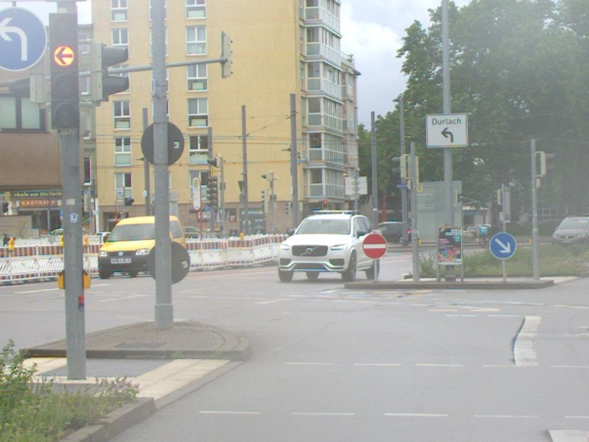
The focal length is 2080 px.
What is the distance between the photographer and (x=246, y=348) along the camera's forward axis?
74.1 feet

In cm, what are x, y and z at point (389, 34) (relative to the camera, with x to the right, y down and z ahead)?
(216, -422, 4749)

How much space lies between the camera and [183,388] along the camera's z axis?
18.7 metres

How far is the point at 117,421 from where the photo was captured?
47.6ft

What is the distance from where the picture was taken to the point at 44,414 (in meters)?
12.6

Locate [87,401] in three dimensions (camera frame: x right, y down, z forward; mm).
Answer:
(-1547, 1341, 15540)

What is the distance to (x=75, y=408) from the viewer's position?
14.3 meters

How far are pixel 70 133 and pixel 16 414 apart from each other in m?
60.3

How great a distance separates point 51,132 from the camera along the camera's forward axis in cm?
7205

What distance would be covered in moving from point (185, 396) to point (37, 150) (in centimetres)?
5479

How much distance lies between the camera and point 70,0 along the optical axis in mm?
19444

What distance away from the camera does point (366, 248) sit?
5377cm

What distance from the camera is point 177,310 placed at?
27.4 meters

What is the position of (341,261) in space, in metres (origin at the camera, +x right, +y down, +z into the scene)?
(1.22, 1.03, 53.78)
